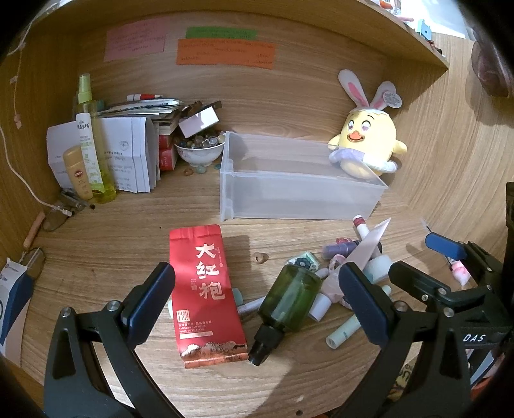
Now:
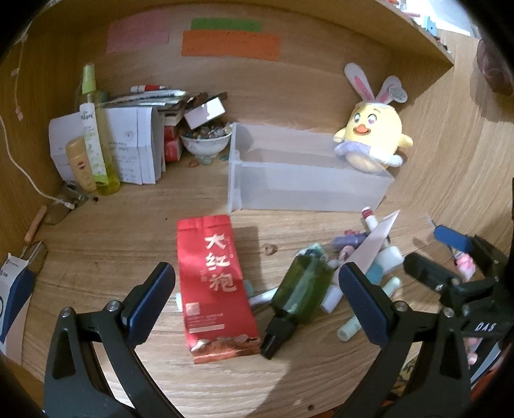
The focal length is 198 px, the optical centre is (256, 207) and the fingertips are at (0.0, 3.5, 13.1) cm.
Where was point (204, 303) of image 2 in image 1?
[193, 310]
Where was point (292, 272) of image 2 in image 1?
[280, 281]
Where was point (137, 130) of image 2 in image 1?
[132, 140]
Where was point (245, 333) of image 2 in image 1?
[232, 340]
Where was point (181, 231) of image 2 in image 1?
[172, 241]
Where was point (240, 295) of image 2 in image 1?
[229, 303]
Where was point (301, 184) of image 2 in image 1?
[293, 193]
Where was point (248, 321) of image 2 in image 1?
[236, 329]
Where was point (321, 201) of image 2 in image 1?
[314, 209]
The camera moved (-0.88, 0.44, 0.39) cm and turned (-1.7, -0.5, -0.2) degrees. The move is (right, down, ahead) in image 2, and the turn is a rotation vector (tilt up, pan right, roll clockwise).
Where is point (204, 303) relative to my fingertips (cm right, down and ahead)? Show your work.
Match in image 1: (193, 310)
Lens distortion: too large to triangulate
Estimated depth ≈ 13.9 cm
Right of the camera ≈ -4.1 cm
Down from the camera ≈ 7.5 cm
Offset = (right, down, depth) - fingertips = (-4.1, 7.5, 13.9) - (0.0, 3.5, 13.1) = (-4.1, 4.0, 0.8) cm
Would closing now pinch that exact spot? no
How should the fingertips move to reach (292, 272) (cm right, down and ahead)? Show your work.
Match in image 1: (280, 281)
Lens distortion: small
With the camera's turn undone = (280, 281) rotated by (1.7, 0.5, 0.2) degrees = (281, 275)
Shift in x = 281 - 292 = -11 px
Pixels from centre = 281 - 256 = 25 px
Depth = (focal length * move right - pixels from centre * move ahead) / shift = (198 * (-0.88) - 25 * 0.39) / (-11) = (-174.24 - 9.75) / (-11) = -183.99 / (-11) = 16.7 cm
Right of the camera ≈ 3.2 cm
Down from the camera ≈ 5.8 cm
Offset = (right, down, depth) - fingertips = (3.2, 5.8, 16.7) - (0.0, 3.5, 13.1) = (3.2, 2.3, 3.6) cm
Would closing now pinch that exact spot? no
